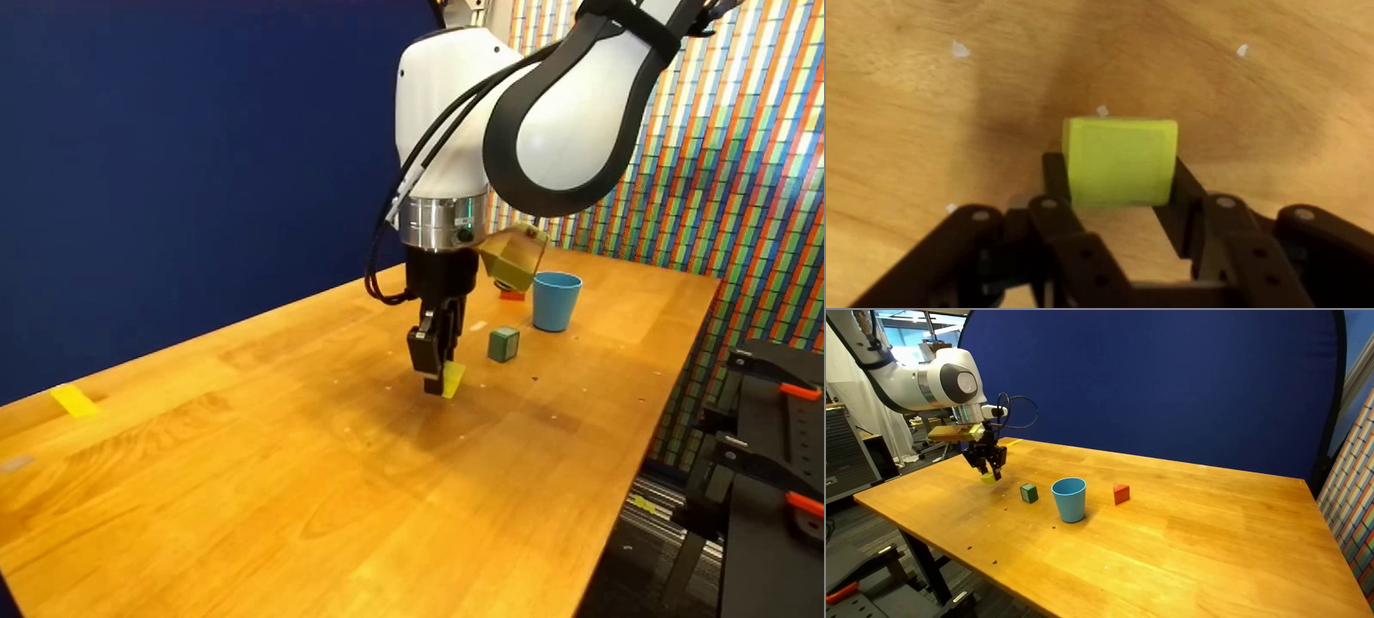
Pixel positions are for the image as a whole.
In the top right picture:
The yellow cube at pixel (1121, 161) lies at roughly 150 mm from the camera.
The yellow cube at pixel (1121, 161) has a width of 37 mm.
